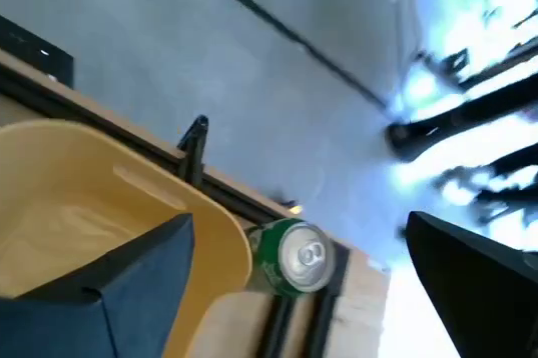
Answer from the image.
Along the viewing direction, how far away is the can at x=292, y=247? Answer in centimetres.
~26.3 centimetres
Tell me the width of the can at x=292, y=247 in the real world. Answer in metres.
~0.070 metres
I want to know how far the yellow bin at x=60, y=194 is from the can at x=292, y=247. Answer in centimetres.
~19.8 centimetres
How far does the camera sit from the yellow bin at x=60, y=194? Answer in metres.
~0.272 metres
